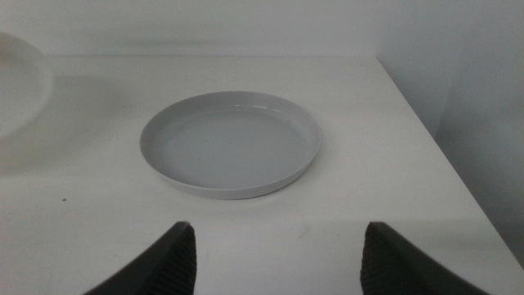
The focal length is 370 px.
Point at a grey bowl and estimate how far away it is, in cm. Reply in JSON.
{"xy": [232, 143], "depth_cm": 40.9}
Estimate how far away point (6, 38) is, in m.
0.42
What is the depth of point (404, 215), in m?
0.33
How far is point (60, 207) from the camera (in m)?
0.33
